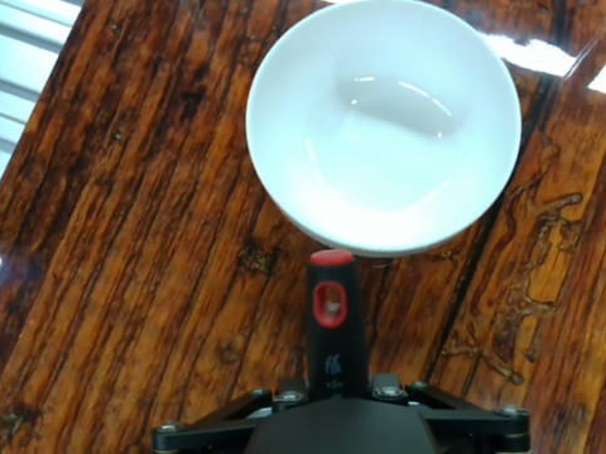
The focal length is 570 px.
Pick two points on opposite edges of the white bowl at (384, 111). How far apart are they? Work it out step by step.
Real size ~ 15.4 cm
Edges: (280, 208), (484, 41)
Size in pixels = sqrt((484 - 280)**2 + (208 - 41)**2) = 264 px
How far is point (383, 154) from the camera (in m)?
0.383
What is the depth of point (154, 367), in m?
0.363
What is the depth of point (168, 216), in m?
0.384
